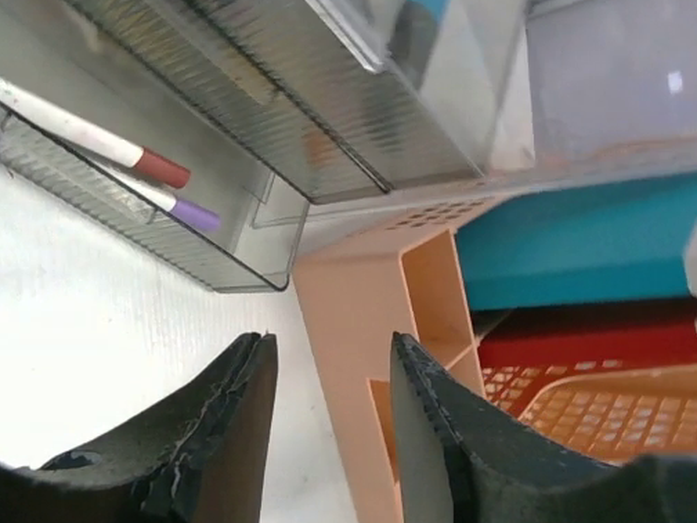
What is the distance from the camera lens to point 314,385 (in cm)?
41.4

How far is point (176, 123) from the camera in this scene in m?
0.317

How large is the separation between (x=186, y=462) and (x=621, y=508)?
51 millimetres

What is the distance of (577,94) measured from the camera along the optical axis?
0.748 m

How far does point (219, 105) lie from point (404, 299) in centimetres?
15.2

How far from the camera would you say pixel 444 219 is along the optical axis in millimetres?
412

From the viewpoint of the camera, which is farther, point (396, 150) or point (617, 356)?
point (617, 356)

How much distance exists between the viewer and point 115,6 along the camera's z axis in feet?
0.783

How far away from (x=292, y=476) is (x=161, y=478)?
13.67 inches

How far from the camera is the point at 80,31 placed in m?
0.265

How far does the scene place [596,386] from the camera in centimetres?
62.7

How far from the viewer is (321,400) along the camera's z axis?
41.8 centimetres

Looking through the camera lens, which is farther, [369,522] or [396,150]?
[369,522]

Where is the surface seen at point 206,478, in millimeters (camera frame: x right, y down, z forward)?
(-18, 27, 75)

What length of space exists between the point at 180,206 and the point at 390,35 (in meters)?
0.140

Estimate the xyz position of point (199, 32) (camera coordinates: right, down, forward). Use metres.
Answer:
(-0.060, -0.093, 0.244)

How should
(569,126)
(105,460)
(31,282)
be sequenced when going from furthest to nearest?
1. (569,126)
2. (31,282)
3. (105,460)

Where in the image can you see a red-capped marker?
(68, 129)
